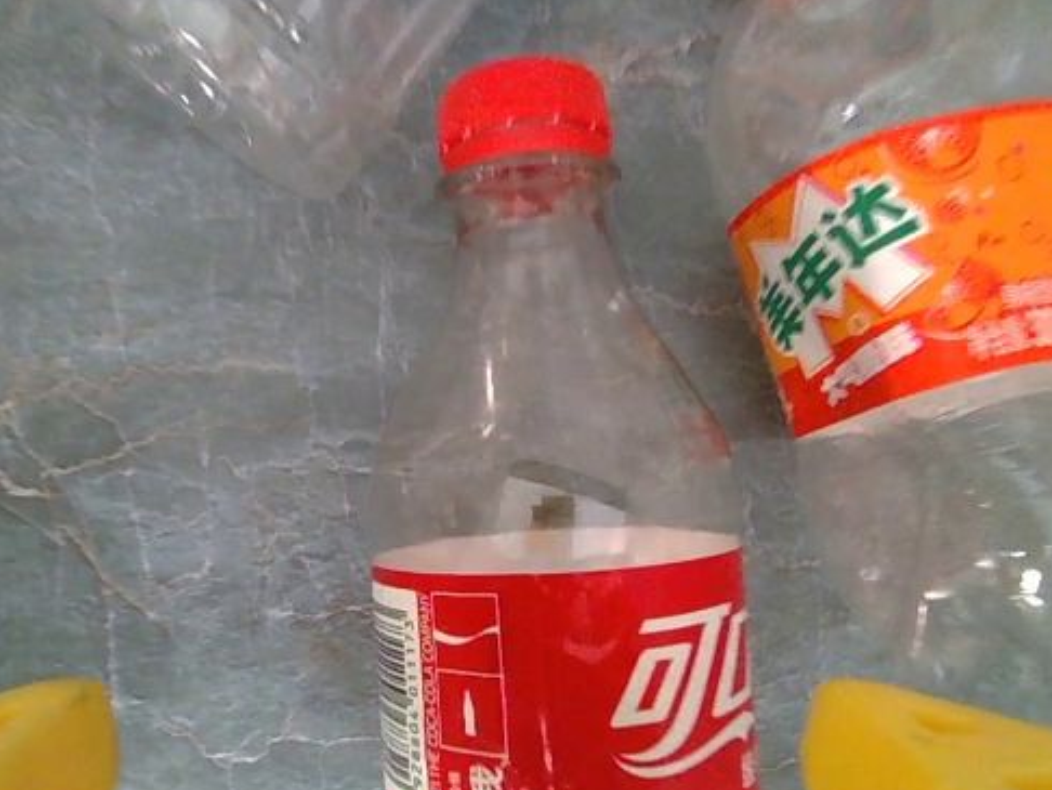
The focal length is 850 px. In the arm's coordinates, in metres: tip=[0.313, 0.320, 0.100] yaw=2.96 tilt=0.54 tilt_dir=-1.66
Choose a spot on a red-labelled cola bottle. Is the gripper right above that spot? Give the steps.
Red-labelled cola bottle: at (561, 711)
Where the gripper would land: (469, 664)
Gap right in the image: about 0.012 m
Gap up in the image: about -0.006 m
Image right, in the arm's axes = (cos(yaw), sin(yaw)) = (cos(2.96), sin(2.96)) = (-0.984, 0.181)
Image up, in the arm's axes = (-sin(yaw), cos(yaw)) = (-0.181, -0.984)
Move = gap right * image right + gap up * image up = 0.012 * (-0.984, 0.181) + (-0.006) * (-0.181, -0.984) = (-0.011, 0.008) m
Goal = tip + move = (0.313, 0.320) + (-0.011, 0.008) = (0.302, 0.328) m
Length of the move = sqrt((-0.011)^2 + 0.008^2) = 0.014 m
Lined up (within 0.02 m)? 0.014 < 0.02, so yes
